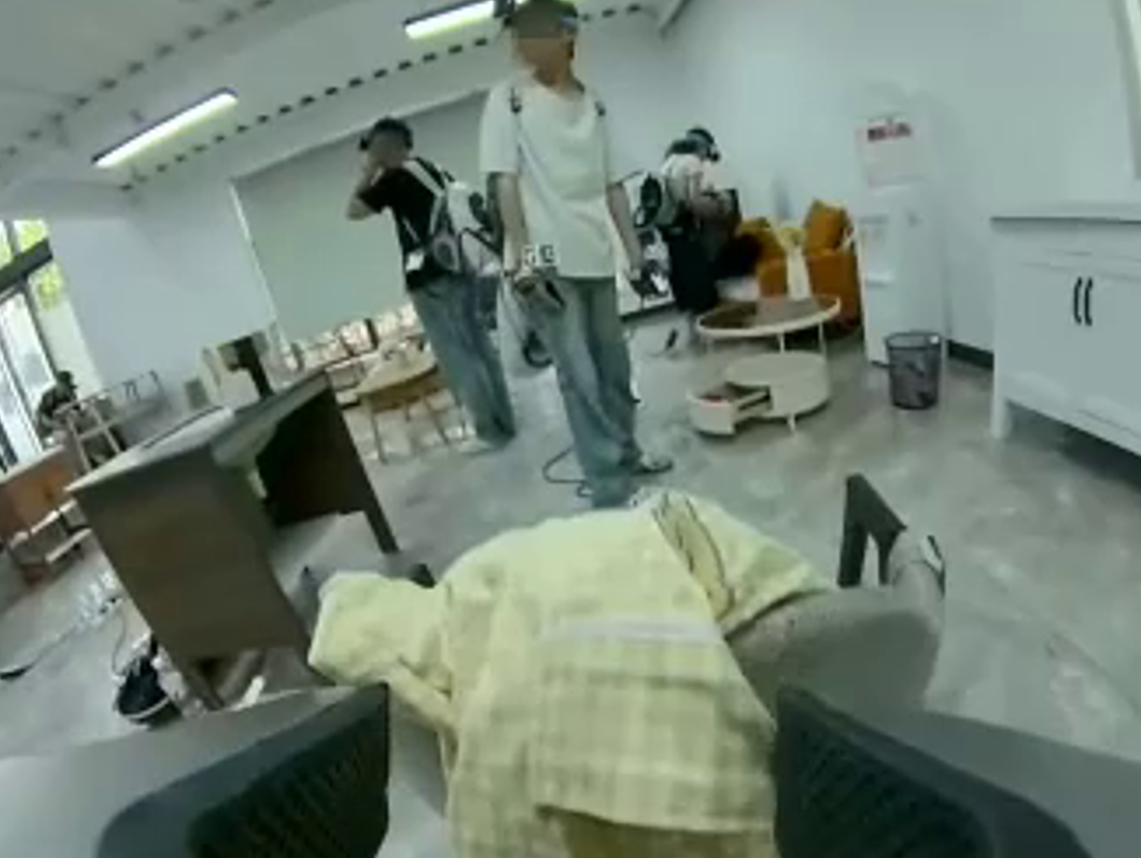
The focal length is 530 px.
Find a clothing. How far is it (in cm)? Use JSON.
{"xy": [453, 313], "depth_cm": 238.8}
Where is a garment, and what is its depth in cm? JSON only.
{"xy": [586, 337], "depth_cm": 167.4}
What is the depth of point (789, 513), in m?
1.520
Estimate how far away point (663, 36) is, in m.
4.064
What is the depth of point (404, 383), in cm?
293.3
